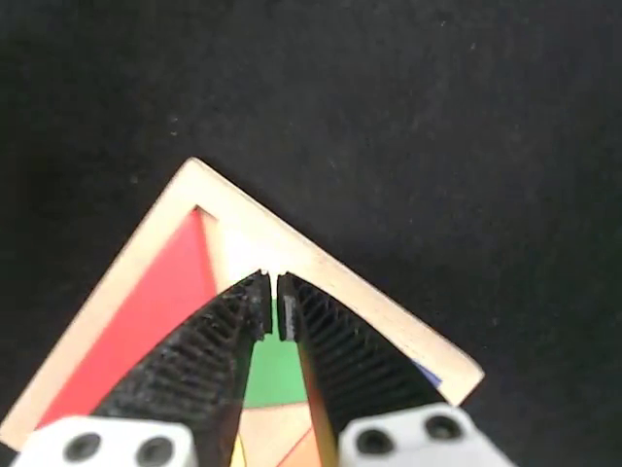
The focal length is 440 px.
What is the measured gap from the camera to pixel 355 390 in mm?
87

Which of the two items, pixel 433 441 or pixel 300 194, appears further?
pixel 300 194

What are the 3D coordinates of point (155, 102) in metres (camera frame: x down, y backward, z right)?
(-0.040, -0.141, -0.048)

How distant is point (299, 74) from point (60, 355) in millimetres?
124

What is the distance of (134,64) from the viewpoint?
0.139m

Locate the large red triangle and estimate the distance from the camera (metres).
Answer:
[147, 321], 0.149 metres

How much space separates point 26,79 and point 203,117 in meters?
0.056

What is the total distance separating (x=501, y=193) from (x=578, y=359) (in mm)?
70

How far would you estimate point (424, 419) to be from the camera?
0.078m

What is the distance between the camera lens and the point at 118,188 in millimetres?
146

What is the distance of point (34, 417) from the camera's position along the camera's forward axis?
0.156m

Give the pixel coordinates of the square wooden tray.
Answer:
(321, 262)

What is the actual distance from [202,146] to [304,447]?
111 millimetres

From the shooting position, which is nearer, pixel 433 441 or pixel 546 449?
pixel 433 441

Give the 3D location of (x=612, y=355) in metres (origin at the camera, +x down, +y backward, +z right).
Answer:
(0.048, -0.163, 0.114)

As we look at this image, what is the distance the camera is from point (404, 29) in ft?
0.456

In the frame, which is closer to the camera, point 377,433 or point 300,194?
point 377,433

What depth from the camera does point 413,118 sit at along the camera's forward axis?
0.144 metres

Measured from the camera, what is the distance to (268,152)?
0.476 feet
